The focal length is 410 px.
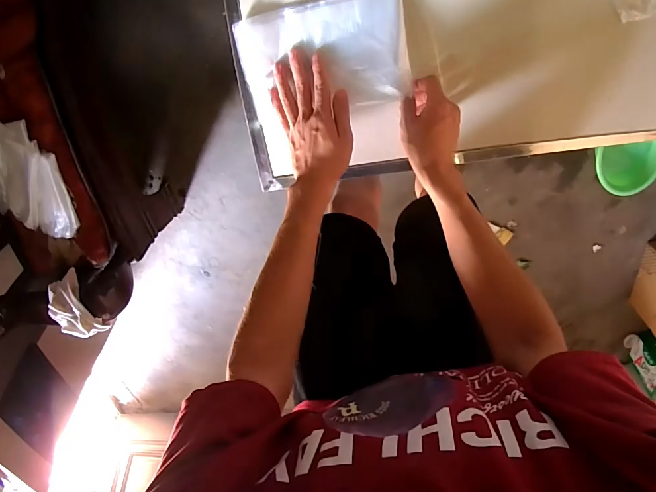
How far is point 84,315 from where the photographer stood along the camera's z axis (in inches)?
33.48

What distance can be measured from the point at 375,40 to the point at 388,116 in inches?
4.14

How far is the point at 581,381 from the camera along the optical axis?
0.27 meters

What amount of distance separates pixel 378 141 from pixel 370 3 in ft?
0.61

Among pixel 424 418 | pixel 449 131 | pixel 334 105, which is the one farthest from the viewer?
pixel 334 105

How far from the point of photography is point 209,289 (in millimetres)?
1561

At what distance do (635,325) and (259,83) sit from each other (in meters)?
1.93

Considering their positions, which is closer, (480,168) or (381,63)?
(381,63)

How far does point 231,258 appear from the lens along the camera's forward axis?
1498 millimetres

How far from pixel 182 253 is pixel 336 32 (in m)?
1.11

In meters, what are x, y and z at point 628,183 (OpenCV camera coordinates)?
(1.004, -0.188, 1.083)

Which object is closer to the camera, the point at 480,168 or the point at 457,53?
the point at 457,53

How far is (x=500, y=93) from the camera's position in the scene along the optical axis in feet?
1.66

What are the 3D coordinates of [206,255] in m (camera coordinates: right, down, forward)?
(-0.442, 0.041, 1.424)

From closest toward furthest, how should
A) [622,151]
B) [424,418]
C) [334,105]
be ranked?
1. [424,418]
2. [334,105]
3. [622,151]

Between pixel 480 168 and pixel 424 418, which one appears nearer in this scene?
pixel 424 418

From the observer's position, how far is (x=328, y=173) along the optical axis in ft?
1.58

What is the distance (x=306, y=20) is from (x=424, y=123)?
204 mm

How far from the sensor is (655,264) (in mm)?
1222

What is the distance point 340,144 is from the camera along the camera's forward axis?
0.49 meters

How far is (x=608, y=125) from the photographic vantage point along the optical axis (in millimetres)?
512

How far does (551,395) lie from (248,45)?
515 millimetres

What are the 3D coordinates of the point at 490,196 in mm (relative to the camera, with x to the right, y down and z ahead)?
(524, -156, 1235)
